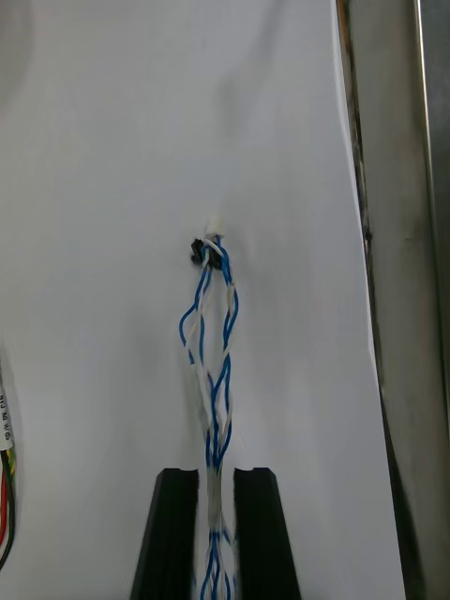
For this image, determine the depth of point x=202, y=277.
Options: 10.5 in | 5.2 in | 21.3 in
5.2 in

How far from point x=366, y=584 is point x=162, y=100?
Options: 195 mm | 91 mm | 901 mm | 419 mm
195 mm

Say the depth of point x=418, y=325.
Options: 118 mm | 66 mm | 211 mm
118 mm

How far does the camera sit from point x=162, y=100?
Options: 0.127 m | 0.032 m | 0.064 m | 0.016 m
0.127 m

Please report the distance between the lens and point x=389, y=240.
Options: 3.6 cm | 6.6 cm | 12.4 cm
12.4 cm

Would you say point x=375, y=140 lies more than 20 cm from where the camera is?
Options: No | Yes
No

